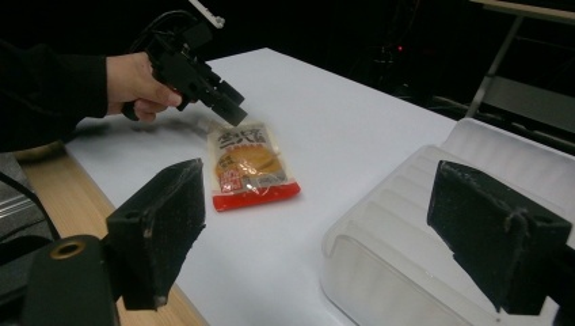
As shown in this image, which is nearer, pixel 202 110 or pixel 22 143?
pixel 22 143

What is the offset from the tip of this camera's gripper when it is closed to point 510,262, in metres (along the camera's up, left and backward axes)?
(-0.016, -0.041, 0.047)

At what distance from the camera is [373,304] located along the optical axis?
189mm

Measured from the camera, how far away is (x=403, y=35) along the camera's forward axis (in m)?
1.896

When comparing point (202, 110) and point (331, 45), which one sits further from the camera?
point (331, 45)

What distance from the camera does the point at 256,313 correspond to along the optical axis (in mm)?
225

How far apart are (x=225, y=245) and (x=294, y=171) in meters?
0.131

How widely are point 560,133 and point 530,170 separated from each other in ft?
7.042

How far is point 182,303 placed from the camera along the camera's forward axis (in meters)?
0.236

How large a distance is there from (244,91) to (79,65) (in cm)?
26.1

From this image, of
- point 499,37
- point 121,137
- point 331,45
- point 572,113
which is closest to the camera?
point 121,137

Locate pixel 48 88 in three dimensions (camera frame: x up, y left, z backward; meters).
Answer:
(0.077, 0.250, -0.306)

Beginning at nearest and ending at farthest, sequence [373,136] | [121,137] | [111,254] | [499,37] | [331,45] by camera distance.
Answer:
[111,254], [121,137], [373,136], [499,37], [331,45]

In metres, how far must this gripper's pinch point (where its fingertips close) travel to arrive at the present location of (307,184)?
0.237

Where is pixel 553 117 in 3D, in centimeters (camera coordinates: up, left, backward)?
(24.1, -142.6, -156.4)

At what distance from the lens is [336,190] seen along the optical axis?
0.342 m

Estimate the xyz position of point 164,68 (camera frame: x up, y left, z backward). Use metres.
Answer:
(0.103, 0.134, -0.322)

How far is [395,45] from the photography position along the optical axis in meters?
1.939

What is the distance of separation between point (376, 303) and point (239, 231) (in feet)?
0.473

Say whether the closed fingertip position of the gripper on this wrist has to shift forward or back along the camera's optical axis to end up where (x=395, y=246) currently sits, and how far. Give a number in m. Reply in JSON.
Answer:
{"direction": "forward", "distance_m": 0.114}

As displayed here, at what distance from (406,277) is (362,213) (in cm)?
8.9

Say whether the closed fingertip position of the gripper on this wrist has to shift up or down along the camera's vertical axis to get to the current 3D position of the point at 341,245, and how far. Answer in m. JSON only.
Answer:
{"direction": "down", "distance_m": 0.045}

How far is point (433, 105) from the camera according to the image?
6.700 feet

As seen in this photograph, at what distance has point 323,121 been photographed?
1.542 feet

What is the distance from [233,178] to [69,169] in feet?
0.689

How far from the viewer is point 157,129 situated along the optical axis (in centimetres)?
41.2

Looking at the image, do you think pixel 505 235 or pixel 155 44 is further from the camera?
pixel 155 44
